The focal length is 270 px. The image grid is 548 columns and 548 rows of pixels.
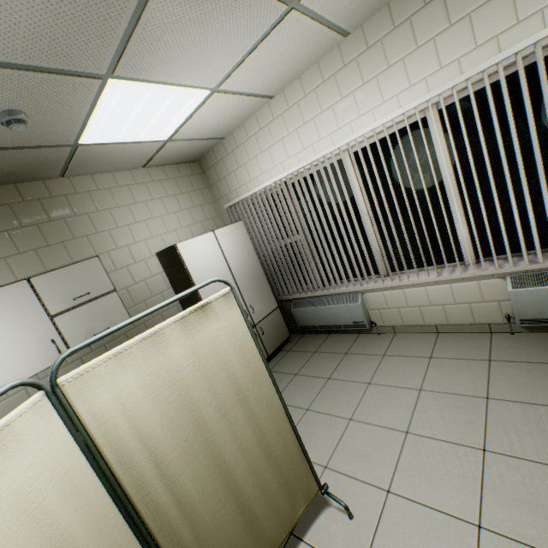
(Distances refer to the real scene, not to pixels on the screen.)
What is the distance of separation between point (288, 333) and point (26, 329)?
325cm

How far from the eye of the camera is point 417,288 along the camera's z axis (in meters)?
3.21

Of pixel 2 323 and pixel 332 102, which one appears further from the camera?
pixel 332 102

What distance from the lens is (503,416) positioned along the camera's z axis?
2.02 metres

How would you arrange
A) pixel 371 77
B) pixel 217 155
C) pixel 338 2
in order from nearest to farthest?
pixel 338 2 < pixel 371 77 < pixel 217 155

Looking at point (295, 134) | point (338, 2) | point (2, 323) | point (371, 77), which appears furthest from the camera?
point (295, 134)

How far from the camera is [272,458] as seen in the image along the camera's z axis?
5.43 ft

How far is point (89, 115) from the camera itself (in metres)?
2.27

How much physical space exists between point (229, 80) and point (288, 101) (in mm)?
944

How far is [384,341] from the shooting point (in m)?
3.52

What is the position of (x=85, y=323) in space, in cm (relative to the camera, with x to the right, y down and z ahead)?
(-184, 48, 267)

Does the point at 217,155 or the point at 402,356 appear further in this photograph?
the point at 217,155

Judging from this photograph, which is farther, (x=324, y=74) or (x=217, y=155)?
(x=217, y=155)

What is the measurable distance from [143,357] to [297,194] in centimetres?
315

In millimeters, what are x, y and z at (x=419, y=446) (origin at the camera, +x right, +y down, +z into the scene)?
(1087, 1293, 2053)

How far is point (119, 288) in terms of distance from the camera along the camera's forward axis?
3.42 meters

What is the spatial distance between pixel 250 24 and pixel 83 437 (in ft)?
8.77

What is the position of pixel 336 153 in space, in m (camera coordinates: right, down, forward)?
(0.73, -1.39, 3.16)

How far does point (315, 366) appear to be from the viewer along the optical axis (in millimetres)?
3586

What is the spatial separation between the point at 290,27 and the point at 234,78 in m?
0.65

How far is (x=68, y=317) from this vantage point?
2588 mm

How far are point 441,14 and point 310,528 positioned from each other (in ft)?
13.1

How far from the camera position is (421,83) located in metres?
2.47
